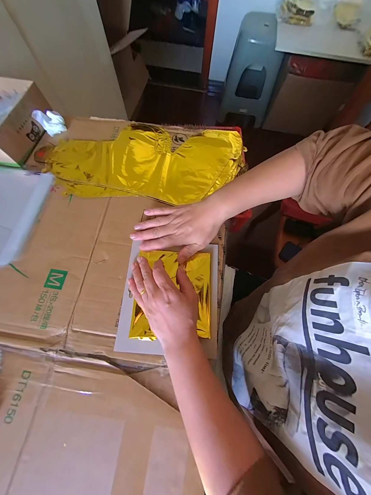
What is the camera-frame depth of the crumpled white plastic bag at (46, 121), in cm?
42.1
